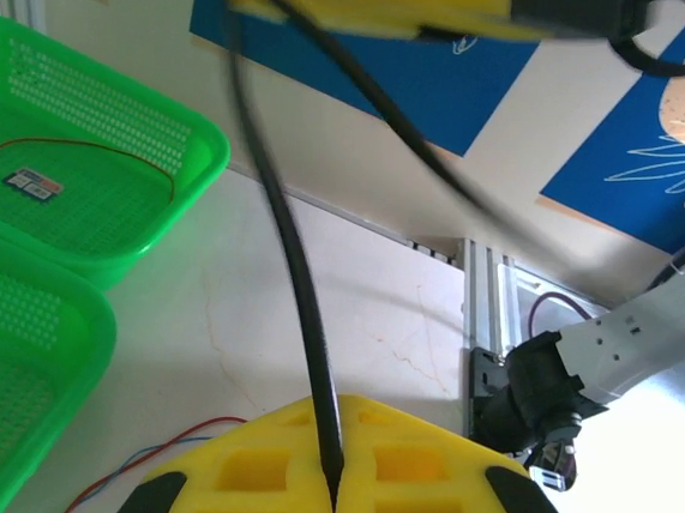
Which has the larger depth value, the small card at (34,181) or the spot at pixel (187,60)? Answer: The spot at pixel (187,60).
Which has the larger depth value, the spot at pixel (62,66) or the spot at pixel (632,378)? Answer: The spot at pixel (62,66).
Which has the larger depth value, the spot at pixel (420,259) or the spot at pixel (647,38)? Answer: The spot at pixel (420,259).
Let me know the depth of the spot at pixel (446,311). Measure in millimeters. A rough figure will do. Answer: 640mm.
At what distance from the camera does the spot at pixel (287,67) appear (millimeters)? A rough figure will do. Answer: 629mm.
